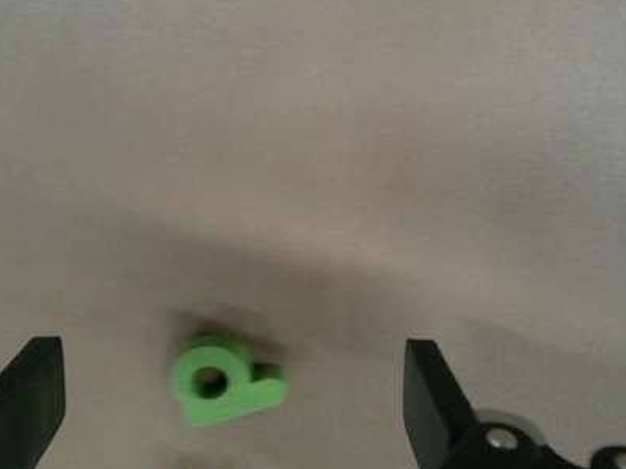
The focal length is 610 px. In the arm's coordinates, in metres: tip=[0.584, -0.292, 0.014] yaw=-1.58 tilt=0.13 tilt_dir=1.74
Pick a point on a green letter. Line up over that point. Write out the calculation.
Green letter: pixel (220, 378)
Spot straight below the gripper: (243, 351)
Gap right in the image ≈ -0.008 m
Gap up in the image ≈ -0.012 m
Image right, in the arm's axes = (cos(yaw), sin(yaw)) = (cos(-1.58), sin(-1.58)) = (-0.009, -1.000)
Image up, in the arm's axes = (-sin(yaw), cos(yaw)) = (1.000, -0.009)
Move = gap right × image right + gap up × image up = -0.008 × (-0.009, -1.000) + (-0.012) × (1.000, -0.009) = (-0.012, 0.008) m
Target = tip + move = (0.584, -0.292) + (-0.012, 0.008) = (0.572, -0.284) m
Length of the move = √((-0.012)² + 0.008²) = 0.014 m
Lined up before the move (within 0.02 m)? 0.014 < 0.02, so yes
